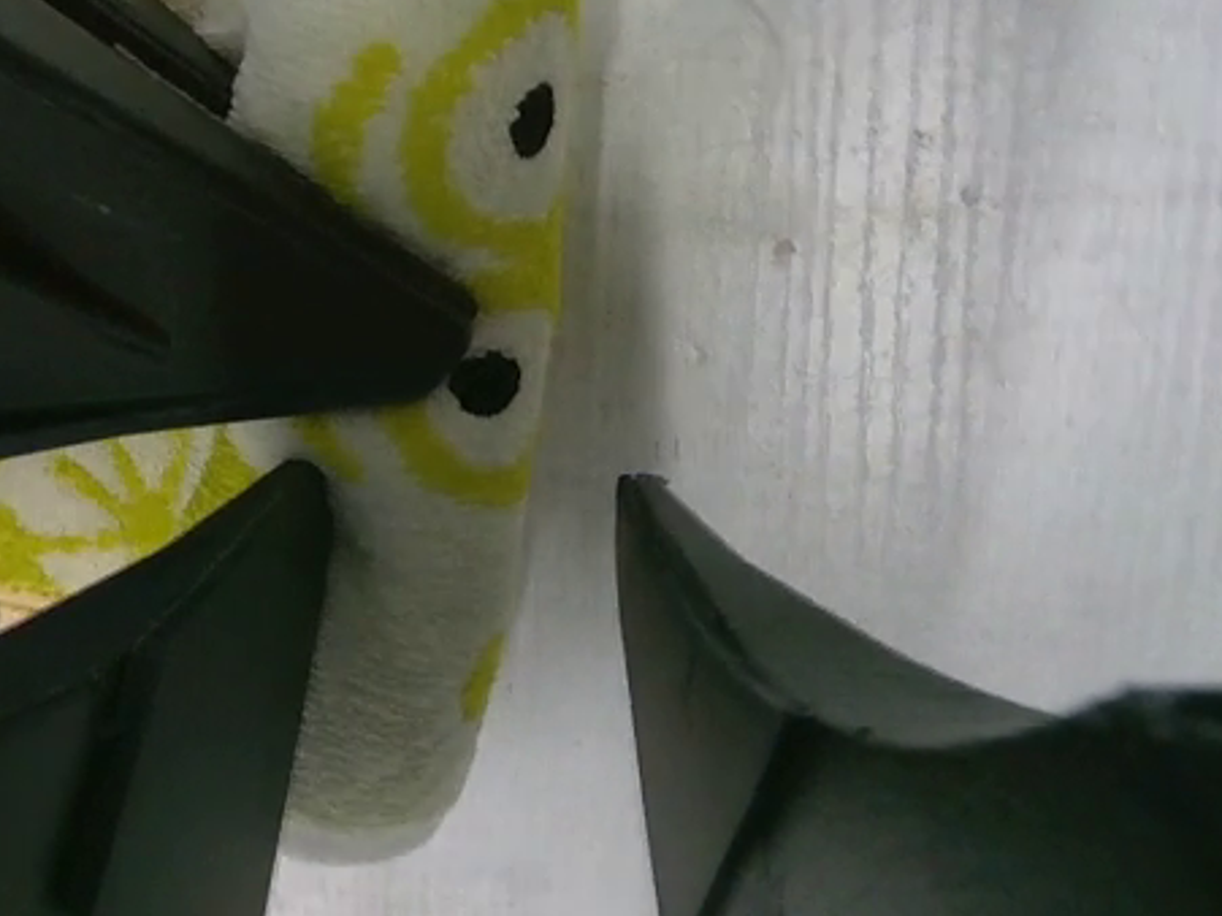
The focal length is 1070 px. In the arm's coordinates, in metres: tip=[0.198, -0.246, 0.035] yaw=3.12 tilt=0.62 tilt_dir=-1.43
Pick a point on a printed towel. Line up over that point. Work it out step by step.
Printed towel: pixel (456, 226)
Where the gripper would land: (468, 492)
Offset right in the image ~ -0.001 m
Offset up in the image ~ 0.037 m
Image right, in the arm's axes = (cos(yaw), sin(yaw)) = (cos(3.12), sin(3.12)) = (-1.000, 0.022)
Image up, in the arm's axes = (-sin(yaw), cos(yaw)) = (-0.022, -1.000)
Move = offset right * image right + offset up * image up = -0.001 * (-1.000, 0.022) + 0.037 * (-0.022, -1.000) = (0.000, -0.037) m
Target = tip + move = (0.198, -0.246) + (0.000, -0.037) = (0.198, -0.283) m
Length of the move = sqrt(0.000**2 + (-0.037)**2) = 0.037 m
Lined up before the move (within 0.02 m)? 0.037 >= 0.02, so no
